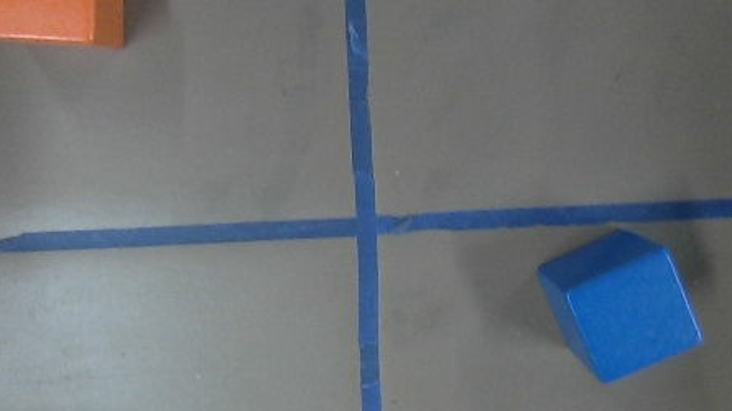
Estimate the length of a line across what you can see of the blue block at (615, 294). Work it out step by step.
Actual size ~ 6.5 cm
Edge pixels: (594, 242), (645, 365)
Size in the image = sqrt((645 - 594)**2 + (365 - 242)**2) = 133 px
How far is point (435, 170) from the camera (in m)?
0.377
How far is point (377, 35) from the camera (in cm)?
36.3
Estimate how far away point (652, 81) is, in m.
0.366
